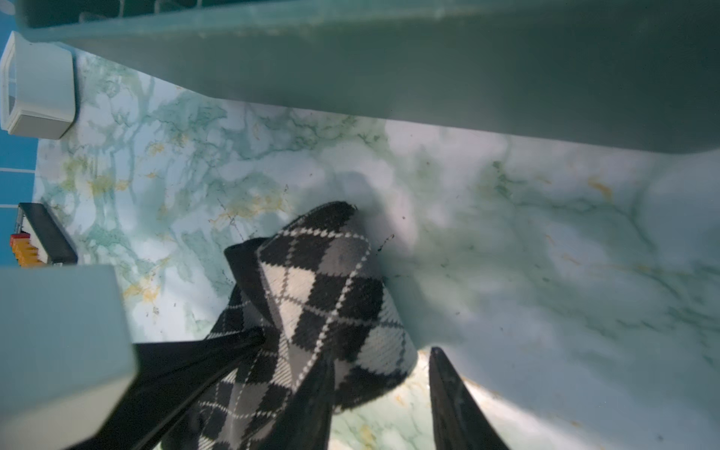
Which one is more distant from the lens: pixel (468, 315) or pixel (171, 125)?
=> Pixel (171, 125)
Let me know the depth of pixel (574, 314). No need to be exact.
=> 10 cm
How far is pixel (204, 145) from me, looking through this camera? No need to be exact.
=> 20 cm
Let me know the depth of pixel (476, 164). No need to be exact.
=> 11 cm
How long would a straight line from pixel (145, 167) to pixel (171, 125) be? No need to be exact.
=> 5 cm
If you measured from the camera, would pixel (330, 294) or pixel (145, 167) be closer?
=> Pixel (330, 294)
